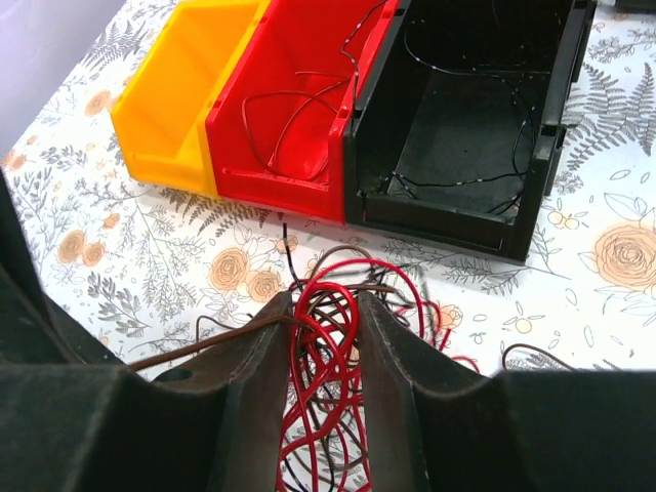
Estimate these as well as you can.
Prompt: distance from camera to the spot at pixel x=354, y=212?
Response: 277 millimeters

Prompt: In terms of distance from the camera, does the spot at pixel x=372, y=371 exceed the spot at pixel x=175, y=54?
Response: Nope

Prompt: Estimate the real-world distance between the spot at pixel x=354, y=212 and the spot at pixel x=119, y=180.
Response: 312 millimeters

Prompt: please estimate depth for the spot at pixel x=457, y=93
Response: 328 millimeters

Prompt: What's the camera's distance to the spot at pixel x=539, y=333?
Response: 243 millimeters

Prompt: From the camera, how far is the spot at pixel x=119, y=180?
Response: 451 millimeters

